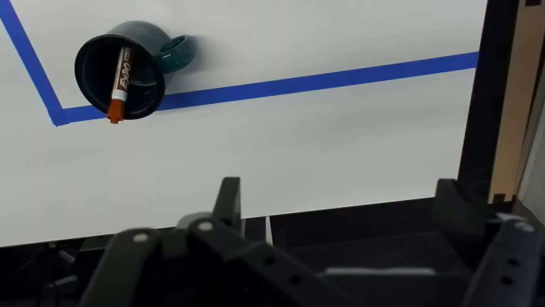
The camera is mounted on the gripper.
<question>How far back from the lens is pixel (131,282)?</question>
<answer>3.5 inches.</answer>
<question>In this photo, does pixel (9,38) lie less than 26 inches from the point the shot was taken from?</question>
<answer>Yes.</answer>
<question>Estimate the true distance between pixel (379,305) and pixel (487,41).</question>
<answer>56.9 inches.</answer>
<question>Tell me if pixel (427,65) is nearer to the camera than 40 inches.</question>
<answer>Yes.</answer>
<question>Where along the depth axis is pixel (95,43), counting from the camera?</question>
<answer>15.6 inches.</answer>
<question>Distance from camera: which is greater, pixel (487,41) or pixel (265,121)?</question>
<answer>Pixel (487,41).</answer>
